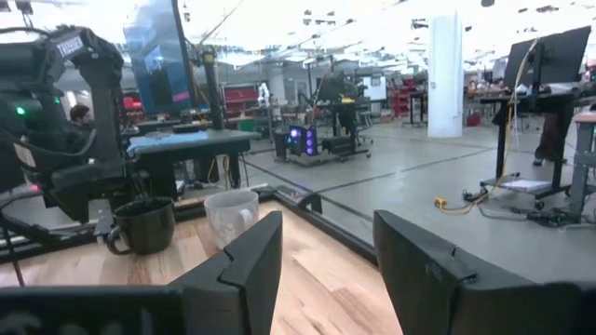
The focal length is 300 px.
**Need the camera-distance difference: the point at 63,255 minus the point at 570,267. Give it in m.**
-1.22 meters

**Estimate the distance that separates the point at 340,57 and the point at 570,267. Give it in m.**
4.84 meters

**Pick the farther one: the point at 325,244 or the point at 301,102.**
The point at 301,102

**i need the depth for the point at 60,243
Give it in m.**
0.64 meters

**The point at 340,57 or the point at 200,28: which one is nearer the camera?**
The point at 200,28

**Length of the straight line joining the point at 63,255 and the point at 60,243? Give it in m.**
0.04 meters

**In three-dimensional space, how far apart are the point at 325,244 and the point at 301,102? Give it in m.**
4.88 meters

